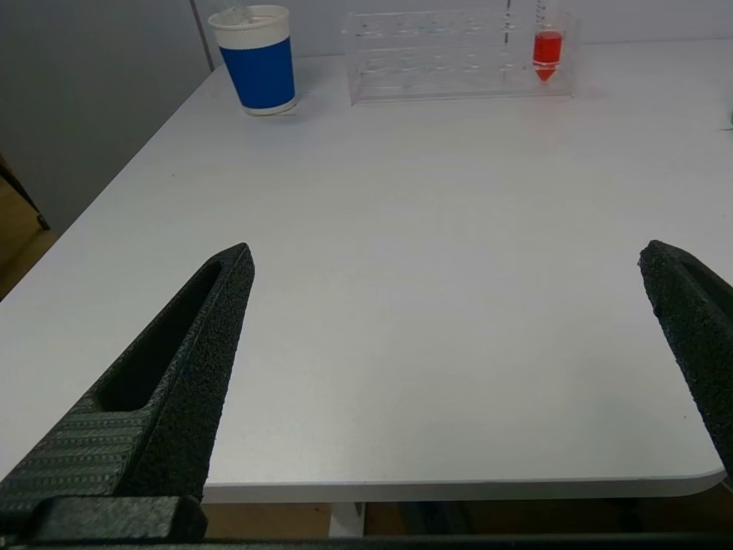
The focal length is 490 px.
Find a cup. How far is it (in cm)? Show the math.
Pixel: (250, 27)
Edge pixels: (225, 63), (292, 57)
Span in pixels = sqrt((292 - 225)^2 + (63 - 57)^2) = 67 px
Real span: about 6.6 cm
Depth = focal length * real span / span in pixels = 490 * 6.6 / 67 = 48.3 cm
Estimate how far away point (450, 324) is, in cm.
28.5
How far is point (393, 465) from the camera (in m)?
0.221
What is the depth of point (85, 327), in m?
0.298
